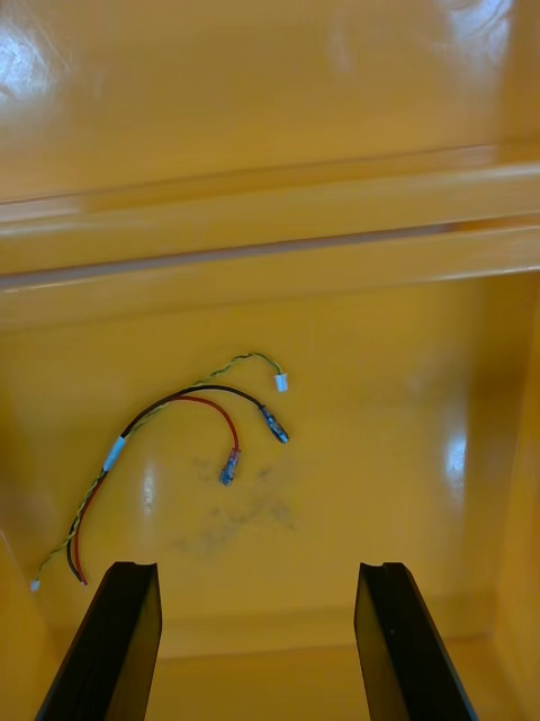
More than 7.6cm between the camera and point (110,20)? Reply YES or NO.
YES.
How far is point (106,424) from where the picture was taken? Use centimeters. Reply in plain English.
Measured from the camera, point (106,424) is 23.0cm away.
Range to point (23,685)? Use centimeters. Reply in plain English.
Point (23,685) lies at roughly 26.9cm from the camera.
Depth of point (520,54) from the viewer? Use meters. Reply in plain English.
Along the camera's viewing axis, point (520,54) is 0.167m out.
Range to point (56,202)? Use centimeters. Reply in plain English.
In this image, the depth of point (56,202) is roughly 18.4cm.
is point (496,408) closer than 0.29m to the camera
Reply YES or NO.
YES.
